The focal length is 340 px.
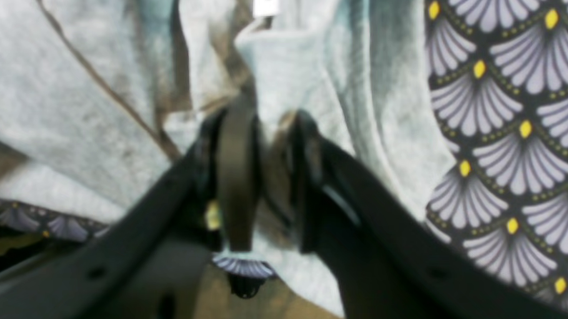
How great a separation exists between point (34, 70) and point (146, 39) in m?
0.05

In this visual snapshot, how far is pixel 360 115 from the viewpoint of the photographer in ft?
0.41

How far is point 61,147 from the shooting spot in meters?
0.15

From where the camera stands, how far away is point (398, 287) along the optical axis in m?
0.06

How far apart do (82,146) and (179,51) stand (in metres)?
0.06

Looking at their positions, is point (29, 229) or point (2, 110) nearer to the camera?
point (2, 110)

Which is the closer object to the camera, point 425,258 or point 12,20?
point 425,258

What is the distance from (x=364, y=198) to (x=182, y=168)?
4.6 centimetres

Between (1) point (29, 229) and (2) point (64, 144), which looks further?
(1) point (29, 229)

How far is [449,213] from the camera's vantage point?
0.15 metres

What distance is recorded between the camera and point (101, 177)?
6.11 inches

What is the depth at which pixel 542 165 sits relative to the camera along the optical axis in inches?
5.37

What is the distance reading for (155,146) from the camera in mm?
140

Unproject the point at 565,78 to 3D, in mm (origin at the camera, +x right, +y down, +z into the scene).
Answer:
(103, -30, 129)

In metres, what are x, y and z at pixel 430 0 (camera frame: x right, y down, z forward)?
(0.057, -0.062, 0.134)

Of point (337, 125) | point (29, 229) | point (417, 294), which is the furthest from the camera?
point (29, 229)

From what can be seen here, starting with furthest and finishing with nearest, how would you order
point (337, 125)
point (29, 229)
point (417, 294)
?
point (29, 229) > point (337, 125) > point (417, 294)

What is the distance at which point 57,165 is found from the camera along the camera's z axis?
0.518 ft

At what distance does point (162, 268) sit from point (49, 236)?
0.627ft

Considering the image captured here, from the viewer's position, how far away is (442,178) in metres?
0.15

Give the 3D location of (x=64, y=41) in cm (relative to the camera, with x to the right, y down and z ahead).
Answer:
(-8.6, -4.6, 12.9)

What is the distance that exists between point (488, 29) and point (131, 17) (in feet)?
0.44
